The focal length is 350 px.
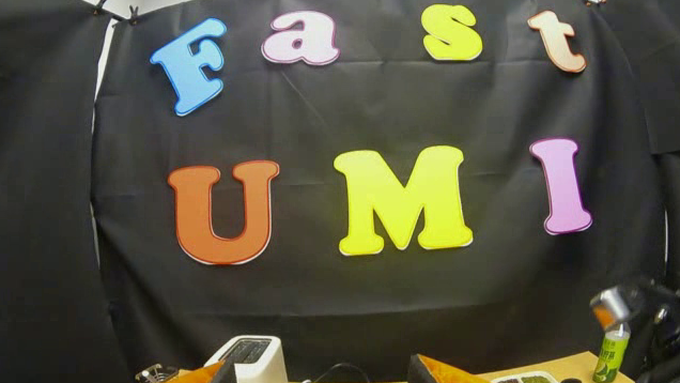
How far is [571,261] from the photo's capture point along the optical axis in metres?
0.758

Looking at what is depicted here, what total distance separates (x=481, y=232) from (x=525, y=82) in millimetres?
511

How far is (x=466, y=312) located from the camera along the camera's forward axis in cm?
75.4

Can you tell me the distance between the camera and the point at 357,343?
75.9cm

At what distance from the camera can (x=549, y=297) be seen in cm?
74.9

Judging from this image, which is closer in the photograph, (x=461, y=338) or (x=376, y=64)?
(x=461, y=338)

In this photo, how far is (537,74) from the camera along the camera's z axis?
2.755 feet

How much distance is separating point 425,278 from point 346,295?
0.196m

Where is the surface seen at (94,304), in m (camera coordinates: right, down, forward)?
(-0.658, 0.329, 0.694)

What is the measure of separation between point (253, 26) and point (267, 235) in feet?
2.287

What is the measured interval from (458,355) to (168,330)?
0.777 m

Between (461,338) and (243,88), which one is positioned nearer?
(461,338)

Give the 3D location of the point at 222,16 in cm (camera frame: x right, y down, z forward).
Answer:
(-36.0, -63.4, 90.3)

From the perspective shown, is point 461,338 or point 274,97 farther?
point 274,97

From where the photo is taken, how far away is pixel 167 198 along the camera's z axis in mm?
820

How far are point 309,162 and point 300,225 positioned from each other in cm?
17.7

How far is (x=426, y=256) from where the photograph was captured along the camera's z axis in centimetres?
80.0

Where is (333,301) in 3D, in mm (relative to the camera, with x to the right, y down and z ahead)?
(-16, 298, 782)

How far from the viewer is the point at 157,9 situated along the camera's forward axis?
93.2cm

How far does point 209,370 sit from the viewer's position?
4.70 inches

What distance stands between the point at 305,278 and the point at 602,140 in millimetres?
951
